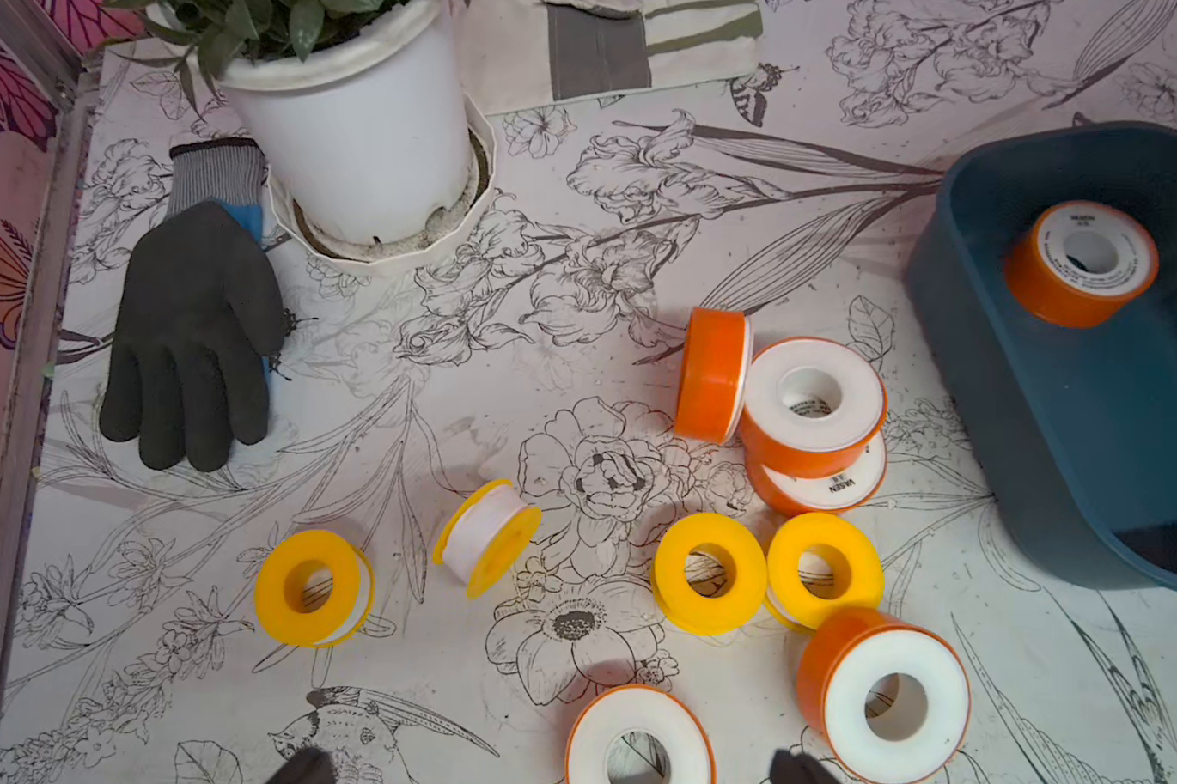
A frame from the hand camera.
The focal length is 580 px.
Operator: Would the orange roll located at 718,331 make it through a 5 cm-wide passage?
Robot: yep
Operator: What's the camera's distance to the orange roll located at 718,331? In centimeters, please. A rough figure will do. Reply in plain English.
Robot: The camera sees the orange roll located at 718,331 at a depth of 31 cm.
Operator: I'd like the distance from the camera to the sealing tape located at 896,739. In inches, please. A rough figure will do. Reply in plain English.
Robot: From the viewpoint of this photo, the sealing tape located at 896,739 is 11 in away.
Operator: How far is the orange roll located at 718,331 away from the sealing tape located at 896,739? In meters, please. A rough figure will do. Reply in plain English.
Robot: The direct distance between the orange roll located at 718,331 and the sealing tape located at 896,739 works out to 0.21 m.
